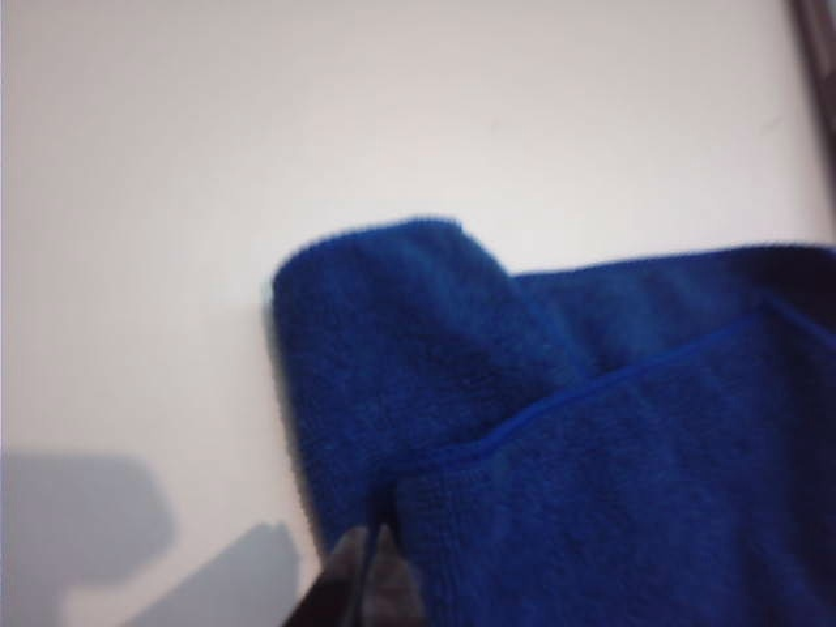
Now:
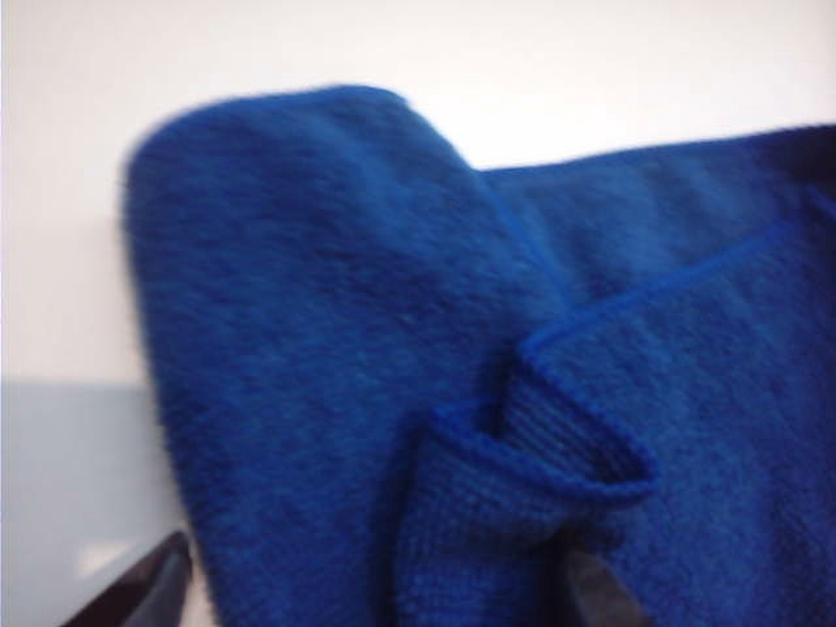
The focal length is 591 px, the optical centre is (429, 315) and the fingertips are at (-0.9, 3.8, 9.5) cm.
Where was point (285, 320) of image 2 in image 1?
[383, 381]
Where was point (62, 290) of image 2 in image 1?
[232, 358]
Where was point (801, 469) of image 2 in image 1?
[763, 508]
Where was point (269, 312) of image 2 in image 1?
[373, 375]
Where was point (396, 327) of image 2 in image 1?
[458, 388]
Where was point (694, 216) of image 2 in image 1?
[678, 310]
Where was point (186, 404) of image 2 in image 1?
[319, 438]
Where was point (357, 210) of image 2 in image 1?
[432, 306]
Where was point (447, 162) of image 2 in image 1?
[491, 272]
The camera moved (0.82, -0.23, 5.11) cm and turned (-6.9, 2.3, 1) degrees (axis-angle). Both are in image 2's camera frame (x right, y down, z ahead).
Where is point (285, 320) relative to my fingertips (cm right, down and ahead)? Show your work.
Same point in image 1: (383, 381)
Lens distortion: small
Without the rotation = (383, 381) rotated by (6.9, -2.3, -1) degrees = (360, 311)
Disparity in x = 360 − 285 = 75 px
Pixels from centre = 360 − 429 = -69 px
Depth = (focal length × move right − pixels from centre × move ahead) / disparity = (591 × 0.82 − (-69) × 5.11) / 75 = (484.62 − (-352.59)) / 75 = 837.21 / 75 = 11.2 cm
Right of the camera = (x − centre x) × depth / focal length = (285 − 429) × 11.2 / 591 = -2.7 cm
Down from the camera = (y − centre y) × depth / focal length = (320 − 315) × 11.2 / 591 = 0.1 cm
Offset = (right, down, depth) − fingertips = (-2.7, 0.1, 11.2) − (-0.9, 3.8, 9.5) = (-1.8, -3.7, 1.7) cm
Between the fingers? no
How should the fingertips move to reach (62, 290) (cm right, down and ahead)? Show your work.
Same point in image 1: (232, 358)
Lens distortion: small
Without the rotation = (232, 358) rotated by (6.9, -2.3, -1) degrees = (206, 291)
Disparity in x = 206 − 62 = 144 px
Pixels from centre = 206 − 429 = -223 px
Depth = (focal length × move right − pixels from centre × move ahead) / disparity = (591 × 0.82 − (-223) × 5.11) / 144 = (484.62 − (-1139.53)) / 144 = 1624.15 / 144 = 11.3 cm
Right of the camera = (x − centre x) × depth / focal length = (62 − 429) × 11.3 / 591 = -7.0 cm
Down from the camera = (y − centre y) × depth / focal length = (290 − 315) × 11.3 / 591 = -0.5 cm
Offset = (right, down, depth) − fingertips = (-7.0, -0.5, 11.3) − (-0.9, 3.8, 9.5) = (-6.1, -4.3, 1.8) cm
Between the fingers? no
